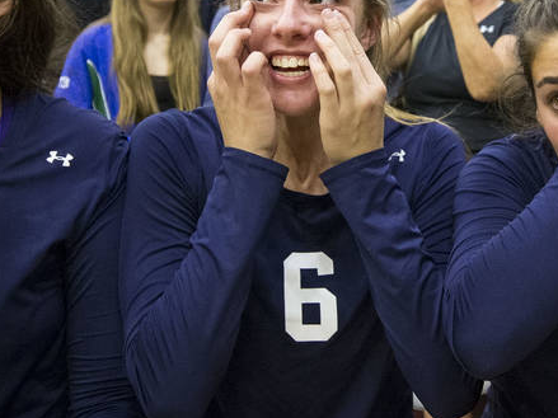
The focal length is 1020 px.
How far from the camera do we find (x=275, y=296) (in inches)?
59.1

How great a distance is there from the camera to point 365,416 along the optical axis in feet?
4.87

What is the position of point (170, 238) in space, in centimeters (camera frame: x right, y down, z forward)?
(-16, 4, 148)

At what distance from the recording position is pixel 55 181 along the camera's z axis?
146 cm

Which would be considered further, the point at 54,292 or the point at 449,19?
the point at 449,19

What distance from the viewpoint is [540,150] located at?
1646mm

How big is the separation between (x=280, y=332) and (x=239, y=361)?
75mm

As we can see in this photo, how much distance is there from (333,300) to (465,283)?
8.5 inches

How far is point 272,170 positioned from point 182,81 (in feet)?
7.09

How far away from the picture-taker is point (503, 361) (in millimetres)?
1334

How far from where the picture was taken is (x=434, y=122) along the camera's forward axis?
1759 millimetres

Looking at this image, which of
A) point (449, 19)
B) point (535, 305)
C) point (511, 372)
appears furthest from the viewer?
point (449, 19)

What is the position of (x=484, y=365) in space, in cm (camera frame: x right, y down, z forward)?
(27, 21, 134)

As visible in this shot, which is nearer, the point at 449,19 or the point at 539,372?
the point at 539,372

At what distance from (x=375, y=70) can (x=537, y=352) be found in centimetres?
51

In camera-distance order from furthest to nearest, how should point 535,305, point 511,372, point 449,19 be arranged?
point 449,19
point 511,372
point 535,305

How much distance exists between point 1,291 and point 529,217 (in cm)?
71

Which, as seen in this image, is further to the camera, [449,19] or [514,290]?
[449,19]

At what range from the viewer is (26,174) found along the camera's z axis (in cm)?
145

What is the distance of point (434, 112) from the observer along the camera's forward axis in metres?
3.54

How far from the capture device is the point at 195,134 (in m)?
1.61

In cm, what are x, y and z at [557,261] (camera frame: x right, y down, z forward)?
(35, 7, 130)

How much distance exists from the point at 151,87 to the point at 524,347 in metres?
2.39
